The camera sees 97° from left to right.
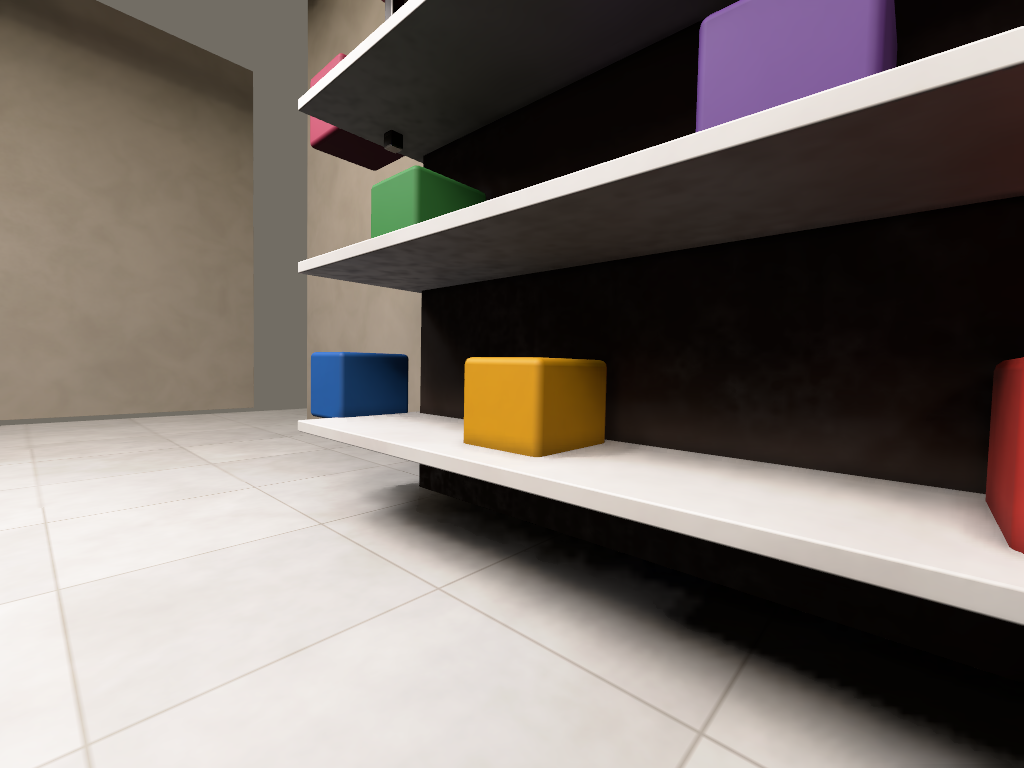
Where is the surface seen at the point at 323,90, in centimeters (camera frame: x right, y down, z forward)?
(-54.0, -84.1, 128.9)

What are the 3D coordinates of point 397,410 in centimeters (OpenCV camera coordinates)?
(-42.8, 9.9, 168.3)

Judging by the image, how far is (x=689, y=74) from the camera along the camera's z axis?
1.02m

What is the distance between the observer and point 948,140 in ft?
1.74

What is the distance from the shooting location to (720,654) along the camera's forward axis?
2.723 feet

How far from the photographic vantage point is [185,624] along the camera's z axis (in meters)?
0.89

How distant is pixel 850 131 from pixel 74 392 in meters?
5.38

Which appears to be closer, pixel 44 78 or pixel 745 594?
pixel 745 594

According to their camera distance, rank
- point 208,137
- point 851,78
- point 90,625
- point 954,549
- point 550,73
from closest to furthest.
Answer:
point 954,549, point 851,78, point 90,625, point 550,73, point 208,137

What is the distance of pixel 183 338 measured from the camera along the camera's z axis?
445.1 centimetres

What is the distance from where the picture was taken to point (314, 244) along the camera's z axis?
11.324ft

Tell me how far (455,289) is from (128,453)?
2.21m

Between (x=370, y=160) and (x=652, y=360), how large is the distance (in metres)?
1.39

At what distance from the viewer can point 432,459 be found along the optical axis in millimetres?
972

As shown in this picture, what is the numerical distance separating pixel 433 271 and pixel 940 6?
45.46 inches

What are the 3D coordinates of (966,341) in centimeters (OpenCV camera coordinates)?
(73.7, -6.9, 73.0)

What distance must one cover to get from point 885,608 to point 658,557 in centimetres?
42.3

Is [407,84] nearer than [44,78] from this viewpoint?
Yes

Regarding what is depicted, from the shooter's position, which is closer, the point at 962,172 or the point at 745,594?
the point at 962,172

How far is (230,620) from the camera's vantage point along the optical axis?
90.5 centimetres

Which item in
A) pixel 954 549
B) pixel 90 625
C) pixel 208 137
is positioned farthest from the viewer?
pixel 208 137

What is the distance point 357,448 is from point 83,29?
4.50 m

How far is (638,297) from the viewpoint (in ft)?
3.65
